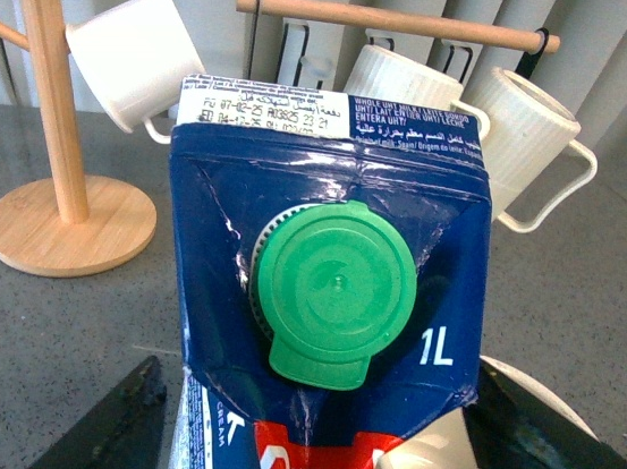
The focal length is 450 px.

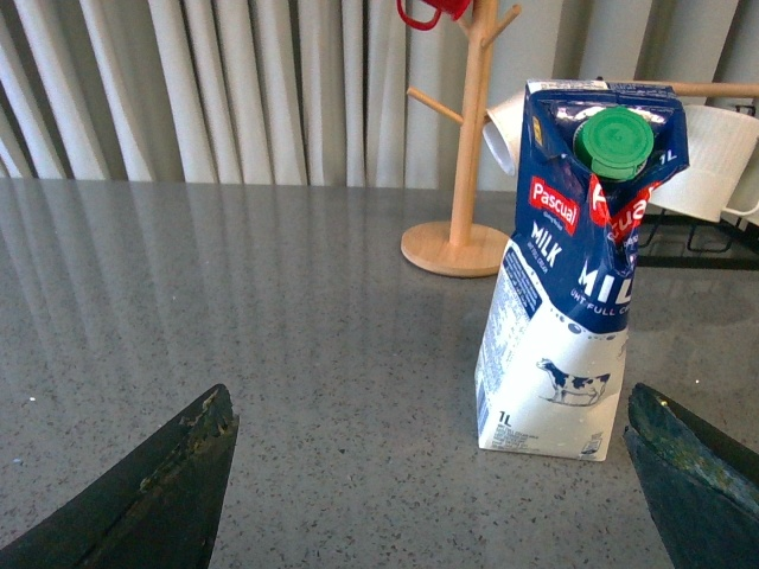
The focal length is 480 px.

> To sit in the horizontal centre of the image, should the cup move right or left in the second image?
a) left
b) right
a) left
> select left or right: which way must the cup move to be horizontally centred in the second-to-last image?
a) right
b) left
a) right
